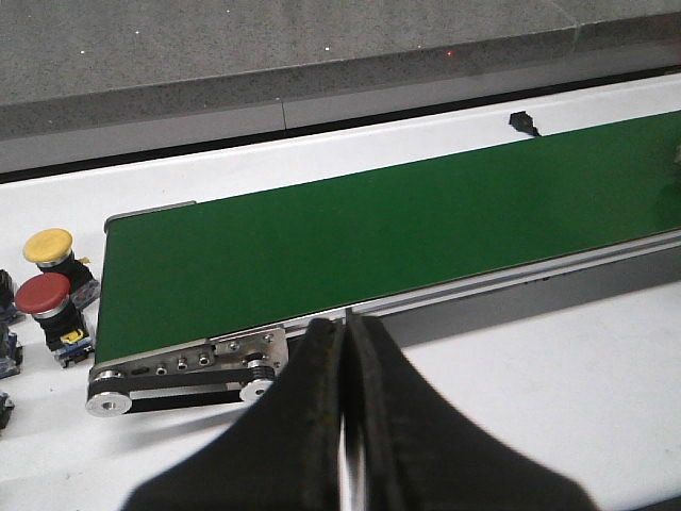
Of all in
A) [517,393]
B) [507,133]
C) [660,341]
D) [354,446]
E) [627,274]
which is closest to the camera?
[354,446]

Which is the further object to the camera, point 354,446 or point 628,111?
point 628,111

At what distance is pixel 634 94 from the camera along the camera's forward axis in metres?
0.70

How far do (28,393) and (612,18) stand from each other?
73.8 centimetres

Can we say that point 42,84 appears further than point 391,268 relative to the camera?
Yes

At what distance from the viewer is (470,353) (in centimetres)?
42.3

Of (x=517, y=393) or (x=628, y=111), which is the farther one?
(x=628, y=111)

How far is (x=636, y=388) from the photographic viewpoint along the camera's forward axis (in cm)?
39.8

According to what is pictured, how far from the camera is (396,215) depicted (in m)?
0.45

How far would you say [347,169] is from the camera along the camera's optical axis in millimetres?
608

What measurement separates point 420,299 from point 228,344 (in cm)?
14.4

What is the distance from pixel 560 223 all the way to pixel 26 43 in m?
0.66

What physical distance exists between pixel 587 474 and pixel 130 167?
55.2cm

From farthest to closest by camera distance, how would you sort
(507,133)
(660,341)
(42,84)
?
1. (507,133)
2. (42,84)
3. (660,341)

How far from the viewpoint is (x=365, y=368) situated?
9.4 centimetres

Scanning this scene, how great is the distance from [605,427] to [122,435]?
1.152 feet

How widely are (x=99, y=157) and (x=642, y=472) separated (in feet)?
2.02

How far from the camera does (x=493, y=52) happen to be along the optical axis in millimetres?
636

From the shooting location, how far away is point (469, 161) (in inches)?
19.53

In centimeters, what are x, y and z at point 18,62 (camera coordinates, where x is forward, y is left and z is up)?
(62.3, 38.3, 20.1)

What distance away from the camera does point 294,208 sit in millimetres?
459

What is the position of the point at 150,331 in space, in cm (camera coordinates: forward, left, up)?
(37.0, 13.5, -7.0)

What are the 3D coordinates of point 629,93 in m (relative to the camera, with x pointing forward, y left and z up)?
(0.701, -0.384, 0.185)
